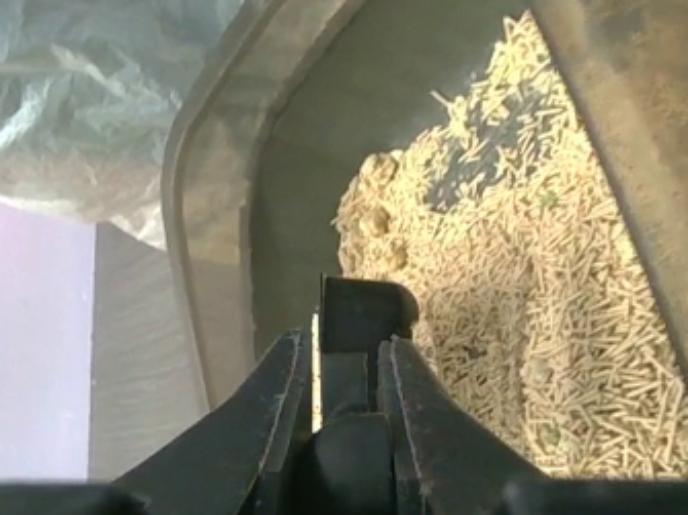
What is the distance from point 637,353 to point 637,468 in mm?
34

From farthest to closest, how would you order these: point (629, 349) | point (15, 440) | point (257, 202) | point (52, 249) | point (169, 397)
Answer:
point (52, 249)
point (15, 440)
point (169, 397)
point (257, 202)
point (629, 349)

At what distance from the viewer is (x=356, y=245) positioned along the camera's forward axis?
14.87 inches

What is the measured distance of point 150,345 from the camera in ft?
2.15

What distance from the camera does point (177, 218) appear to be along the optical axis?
1.087 feet

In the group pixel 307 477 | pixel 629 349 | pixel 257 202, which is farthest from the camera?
pixel 257 202

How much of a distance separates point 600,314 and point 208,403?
0.497 feet

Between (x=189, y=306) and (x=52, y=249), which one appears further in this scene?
(x=52, y=249)

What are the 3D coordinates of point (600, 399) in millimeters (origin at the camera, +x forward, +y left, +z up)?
(246, -79, -44)

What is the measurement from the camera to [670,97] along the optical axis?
15.8cm

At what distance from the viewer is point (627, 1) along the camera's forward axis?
16.4 centimetres

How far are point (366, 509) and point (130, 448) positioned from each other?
61.0cm

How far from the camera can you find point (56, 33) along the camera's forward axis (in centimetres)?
36.0

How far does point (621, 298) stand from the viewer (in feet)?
0.82

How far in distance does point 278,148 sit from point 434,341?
4.56 inches

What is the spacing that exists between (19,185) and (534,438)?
31.0cm

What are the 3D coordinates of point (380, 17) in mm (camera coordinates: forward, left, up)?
(324, -15, 96)

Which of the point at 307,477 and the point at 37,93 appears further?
the point at 37,93

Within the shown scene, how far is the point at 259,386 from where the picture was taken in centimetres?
11.5

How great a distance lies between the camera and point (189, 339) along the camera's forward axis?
0.33 meters

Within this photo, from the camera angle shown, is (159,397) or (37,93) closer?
(37,93)

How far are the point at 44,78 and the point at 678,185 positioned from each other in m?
0.31

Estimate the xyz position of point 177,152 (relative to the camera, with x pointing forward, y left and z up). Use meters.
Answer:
(0.329, 0.067, 0.042)
